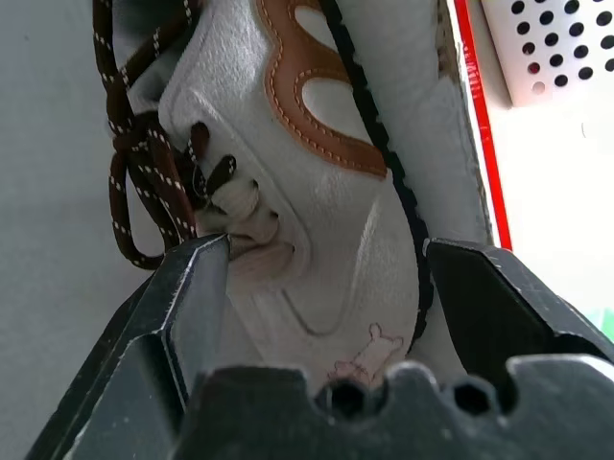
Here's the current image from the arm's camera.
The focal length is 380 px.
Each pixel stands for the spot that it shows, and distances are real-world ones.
Prompt: The point at (419, 31) is how far from the point at (193, 221)?
Response: I'd say 7.9 cm.

Prompt: So which is further, the point at (163, 298) or the point at (193, 221)?
Response: The farther one is the point at (193, 221).

Prompt: Say how far the point at (267, 127) is from the point at (528, 286).
Response: It comes to 6.9 cm.

Prompt: Estimate depth: the point at (267, 127).
Response: That's 9.8 cm.

Prompt: What is the depth value of the point at (124, 128)?
Response: 9.5 cm.

